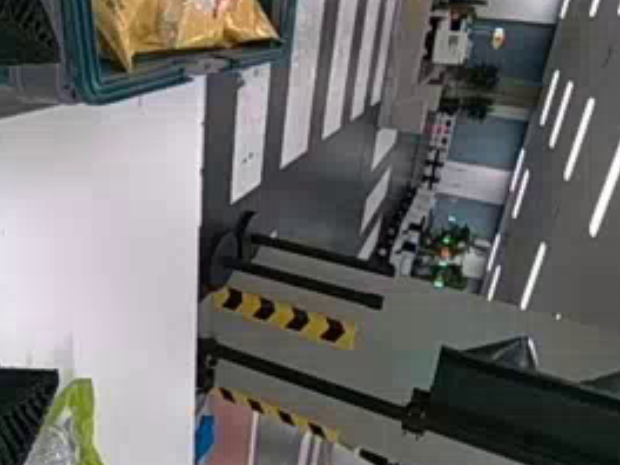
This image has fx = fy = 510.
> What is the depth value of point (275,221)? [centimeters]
~355.8 cm
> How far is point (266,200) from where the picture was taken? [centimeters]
~327.3 cm
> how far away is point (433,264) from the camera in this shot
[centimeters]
~1086.3 cm
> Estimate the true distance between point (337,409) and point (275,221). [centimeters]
~133.8 cm
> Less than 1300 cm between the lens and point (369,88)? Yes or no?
Yes
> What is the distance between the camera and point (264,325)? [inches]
~110.5 in
